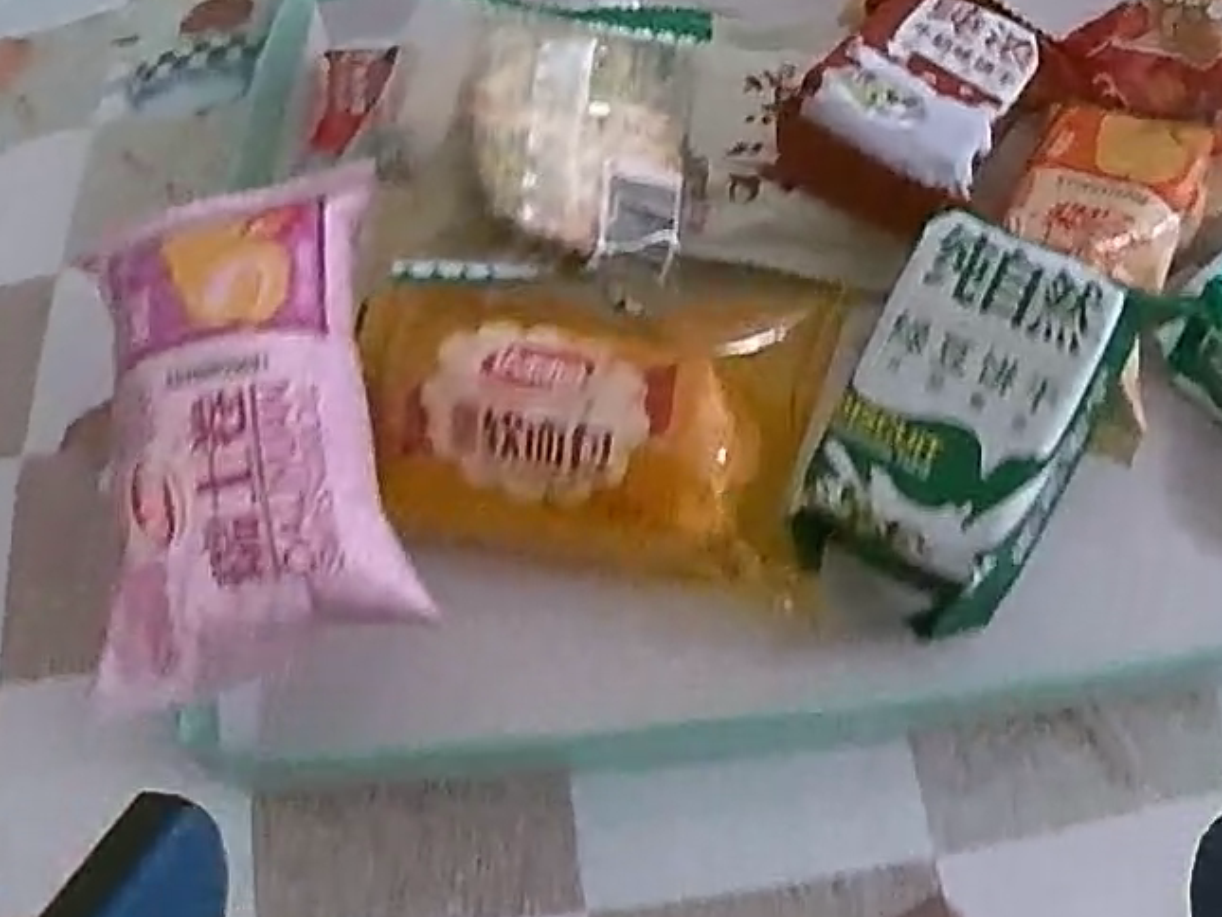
Q1. distance from the tray @ (x=1177, y=567) to the small red packet @ (x=1221, y=53)? Round it.
A1. 5 inches

Q2. The green biscuit packet @ (x=946, y=455) less wide than 1 inch?
A2. nope

Q3. How far is the tray from where the picture was taken? Round it.
A3. 9 inches

